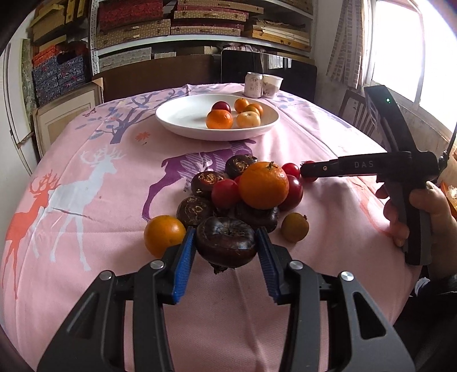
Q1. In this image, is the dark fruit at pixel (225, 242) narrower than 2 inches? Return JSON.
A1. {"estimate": true}

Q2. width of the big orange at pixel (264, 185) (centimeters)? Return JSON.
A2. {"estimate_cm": 4.6}

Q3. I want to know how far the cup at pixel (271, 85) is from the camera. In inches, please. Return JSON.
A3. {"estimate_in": 20.9}

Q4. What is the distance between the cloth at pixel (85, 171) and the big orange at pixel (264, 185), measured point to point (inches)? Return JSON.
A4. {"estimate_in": 10.8}

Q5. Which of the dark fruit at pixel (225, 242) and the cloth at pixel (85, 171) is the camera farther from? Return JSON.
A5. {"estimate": "cloth"}

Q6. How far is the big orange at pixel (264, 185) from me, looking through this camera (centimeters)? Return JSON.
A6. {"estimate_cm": 14.3}

